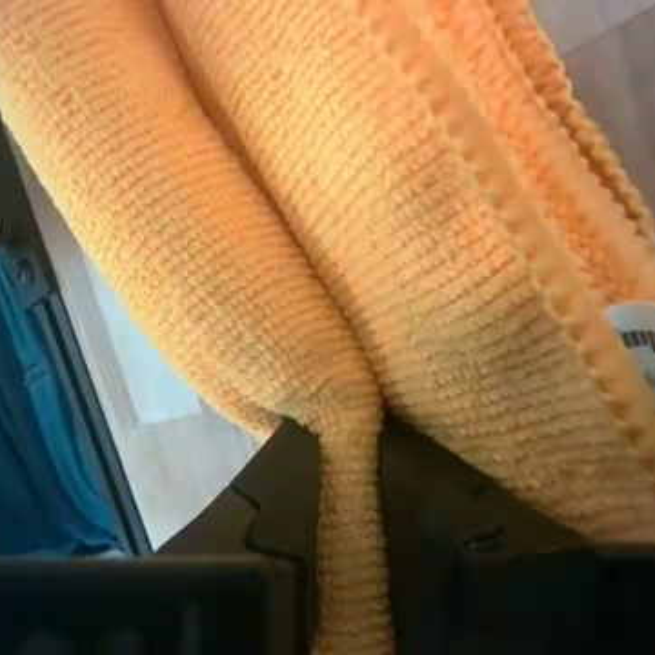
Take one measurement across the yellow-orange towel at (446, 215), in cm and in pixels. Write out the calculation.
Physical size ≈ 7.0 cm
Edges: (179, 370), (597, 129)
Size in pixels = √((597 − 179)² + (370 − 129)²) = 482 px
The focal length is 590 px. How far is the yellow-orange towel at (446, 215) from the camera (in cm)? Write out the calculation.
Depth = focal length × physical size / size in pixels = 590 × 7.0 / 482 = 8.6 cm
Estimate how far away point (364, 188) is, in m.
0.08
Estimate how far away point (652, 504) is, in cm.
6.8
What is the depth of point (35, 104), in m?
0.10
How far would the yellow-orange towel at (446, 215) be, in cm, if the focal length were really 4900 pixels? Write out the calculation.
Depth = focal length × physical size / size in pixels = 4900 × 7.0 / 482 = 71.2 cm
